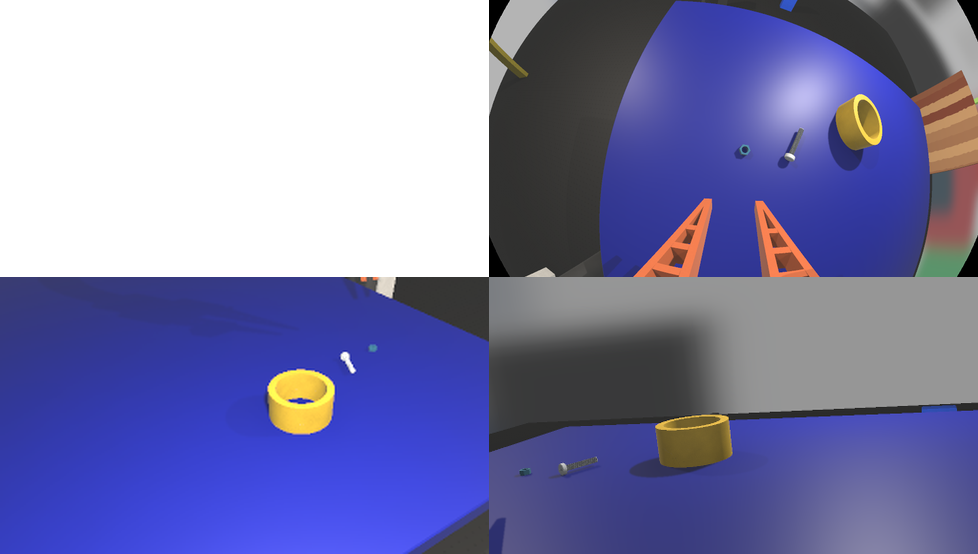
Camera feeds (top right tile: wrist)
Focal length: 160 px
The nut: still ahead of the fingertips after they advance 30 cm in the direction they face? (Y/N)
N.
Should you shift left or right to be lined up with the nut?
Right.
Relative to the hand, does the bolt fall on the left or right?
Right.
How much do the fingers need to go left or right to get in line with the roll of tape?
Right: 19.6 cm.
How far in front of the end effector tip, along its axis, is the roll of tape?
About 13.9 cm.
With 21 cm more along my pointing direction, would I still be short of the bolt? (Y/N)
N.
